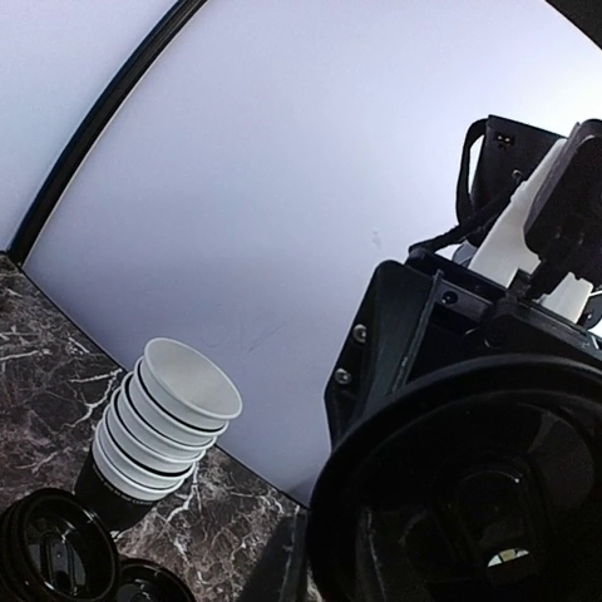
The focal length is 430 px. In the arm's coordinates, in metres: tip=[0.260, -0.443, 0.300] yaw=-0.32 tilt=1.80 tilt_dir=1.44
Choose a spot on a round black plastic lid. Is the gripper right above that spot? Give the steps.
Round black plastic lid: at (147, 582)
Going straight down, the gripper lands at: (332, 530)
Gap right in the picture ≈ 0.004 m
Gap up in the picture ≈ 0.188 m, after correcting for the viewing angle (in raw pixels, the point is below the landing spot)
Picture right, in the arm's axes = (cos(yaw), sin(yaw)) = (cos(-0.32), sin(-0.32)) = (0.949, -0.315)
Picture up, in the arm's axes = (-sin(yaw), cos(yaw)) = (0.315, 0.949)
Move = gap right * picture right + gap up * picture up = 0.004 * (0.949, -0.315) + 0.188 * (0.315, 0.949) = (0.063, 0.177) m
Target = tip + move = (0.260, -0.443) + (0.063, 0.177) = (0.323, -0.266) m
Length of the move = sqrt(0.063^2 + 0.177^2) = 0.188 m
Lined up (within 0.02 m)? 0.188 >= 0.02, so no
